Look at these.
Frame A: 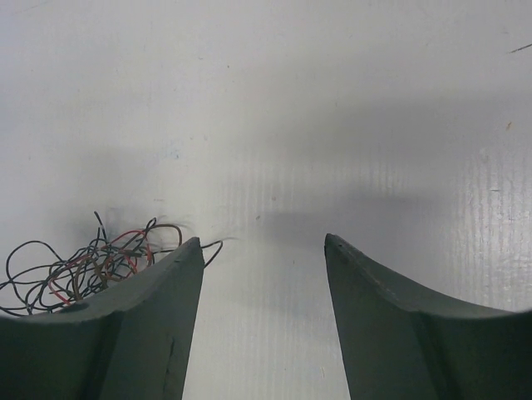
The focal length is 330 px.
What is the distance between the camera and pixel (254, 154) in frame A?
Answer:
Approximately 213 millimetres.
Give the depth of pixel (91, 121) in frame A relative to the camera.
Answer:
It's 284 millimetres away.
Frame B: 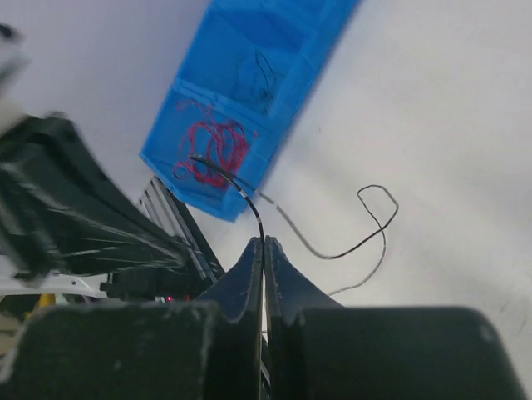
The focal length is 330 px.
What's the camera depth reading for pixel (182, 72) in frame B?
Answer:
It's roughly 590 millimetres from the lens.
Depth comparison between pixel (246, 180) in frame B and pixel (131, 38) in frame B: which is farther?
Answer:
The farther one is pixel (131, 38) in frame B.
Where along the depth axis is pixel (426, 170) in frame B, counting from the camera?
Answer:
357 millimetres from the camera.
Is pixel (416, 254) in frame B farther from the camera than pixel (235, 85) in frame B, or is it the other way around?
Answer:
Pixel (235, 85) in frame B is more distant.
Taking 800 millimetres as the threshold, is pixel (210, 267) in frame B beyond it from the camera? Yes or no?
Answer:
No.
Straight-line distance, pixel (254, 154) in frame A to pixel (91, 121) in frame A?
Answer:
I get 166 millimetres.
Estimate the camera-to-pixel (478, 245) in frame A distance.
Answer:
162 millimetres or so.
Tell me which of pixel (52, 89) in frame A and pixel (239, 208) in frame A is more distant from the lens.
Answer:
That would be pixel (52, 89) in frame A.
